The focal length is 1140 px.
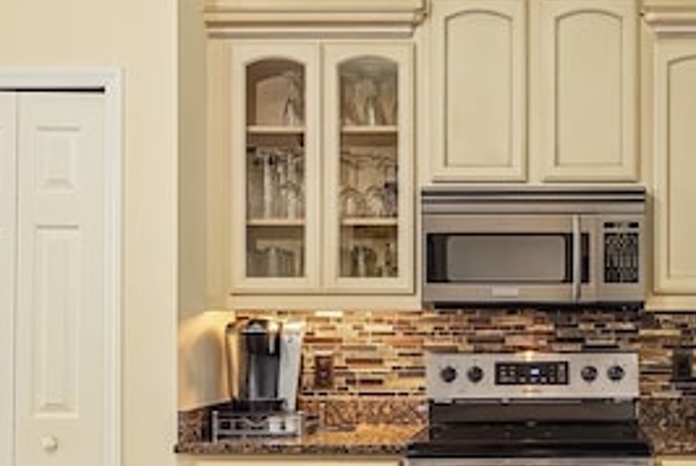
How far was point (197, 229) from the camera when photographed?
3729 millimetres

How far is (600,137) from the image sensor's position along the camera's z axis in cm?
368

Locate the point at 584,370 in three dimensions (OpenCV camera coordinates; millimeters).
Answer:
(809, 468, 3817)

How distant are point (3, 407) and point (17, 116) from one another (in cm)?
88

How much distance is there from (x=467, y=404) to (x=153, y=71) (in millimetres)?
1472

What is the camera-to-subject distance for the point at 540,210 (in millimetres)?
3634

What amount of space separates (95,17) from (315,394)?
1428mm

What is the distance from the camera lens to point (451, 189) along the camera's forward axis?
3677 millimetres

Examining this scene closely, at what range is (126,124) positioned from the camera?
357 centimetres

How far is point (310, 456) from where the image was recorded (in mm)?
3436

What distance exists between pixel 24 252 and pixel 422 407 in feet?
4.58

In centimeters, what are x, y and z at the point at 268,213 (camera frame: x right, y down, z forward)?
(-26, -6, 383)

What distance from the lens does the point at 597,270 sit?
359 centimetres

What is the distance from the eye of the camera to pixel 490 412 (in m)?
3.83

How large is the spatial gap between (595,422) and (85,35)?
204 cm

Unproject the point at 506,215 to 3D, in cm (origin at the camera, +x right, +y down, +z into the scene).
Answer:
(51, -5, 364)

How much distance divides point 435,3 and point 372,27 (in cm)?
22

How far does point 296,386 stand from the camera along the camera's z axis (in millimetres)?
3908
